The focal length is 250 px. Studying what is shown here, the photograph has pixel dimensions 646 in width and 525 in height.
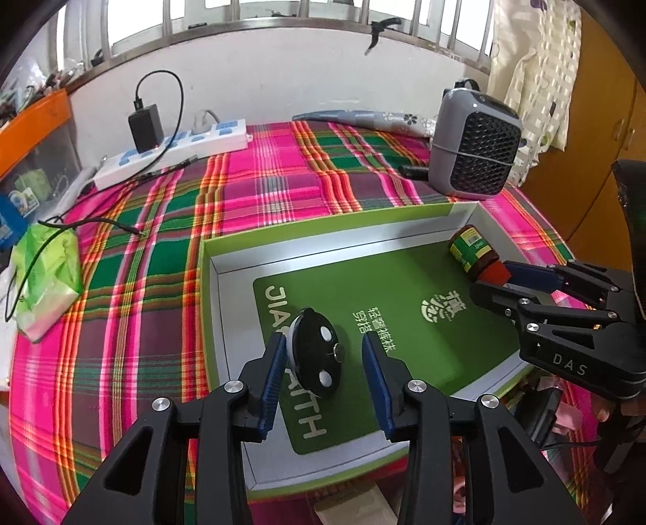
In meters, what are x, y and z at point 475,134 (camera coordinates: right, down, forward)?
(0.156, -0.142, 0.188)

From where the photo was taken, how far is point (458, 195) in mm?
249

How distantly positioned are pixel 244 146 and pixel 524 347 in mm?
361

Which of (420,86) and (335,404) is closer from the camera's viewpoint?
(335,404)

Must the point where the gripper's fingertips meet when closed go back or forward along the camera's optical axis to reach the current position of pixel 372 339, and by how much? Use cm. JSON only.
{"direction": "back", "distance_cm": 2.1}

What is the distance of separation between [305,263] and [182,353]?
0.346 feet

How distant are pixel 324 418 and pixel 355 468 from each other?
40 millimetres

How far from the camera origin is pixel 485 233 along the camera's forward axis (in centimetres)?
19.7

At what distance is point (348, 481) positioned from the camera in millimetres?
97

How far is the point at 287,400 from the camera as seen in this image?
4.81 inches

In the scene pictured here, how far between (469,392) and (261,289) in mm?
156

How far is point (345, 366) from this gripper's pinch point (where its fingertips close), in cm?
2.4

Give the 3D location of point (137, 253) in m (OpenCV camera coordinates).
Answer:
(-0.167, -0.019, 0.179)

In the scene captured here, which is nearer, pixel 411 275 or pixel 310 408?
pixel 310 408

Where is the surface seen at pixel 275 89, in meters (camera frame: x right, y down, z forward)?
(-0.099, -0.388, 0.410)

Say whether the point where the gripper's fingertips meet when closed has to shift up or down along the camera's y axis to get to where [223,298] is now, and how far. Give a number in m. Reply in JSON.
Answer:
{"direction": "up", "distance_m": 0.019}

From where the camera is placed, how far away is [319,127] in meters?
0.365

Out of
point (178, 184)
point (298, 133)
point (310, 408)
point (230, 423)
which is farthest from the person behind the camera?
point (298, 133)

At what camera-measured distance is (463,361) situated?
140mm

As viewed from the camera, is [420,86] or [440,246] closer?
[440,246]

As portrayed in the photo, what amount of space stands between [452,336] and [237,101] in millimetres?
542

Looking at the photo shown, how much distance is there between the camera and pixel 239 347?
0.138 m

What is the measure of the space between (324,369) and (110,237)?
25.1 centimetres

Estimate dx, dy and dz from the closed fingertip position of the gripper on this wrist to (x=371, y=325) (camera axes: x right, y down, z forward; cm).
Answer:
(3.1, -0.3, 2.3)

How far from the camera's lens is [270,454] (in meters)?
0.103

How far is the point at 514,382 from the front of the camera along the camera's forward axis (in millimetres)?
98

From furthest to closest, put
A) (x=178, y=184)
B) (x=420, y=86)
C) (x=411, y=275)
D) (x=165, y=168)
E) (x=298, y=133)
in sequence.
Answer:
(x=420, y=86)
(x=298, y=133)
(x=165, y=168)
(x=178, y=184)
(x=411, y=275)
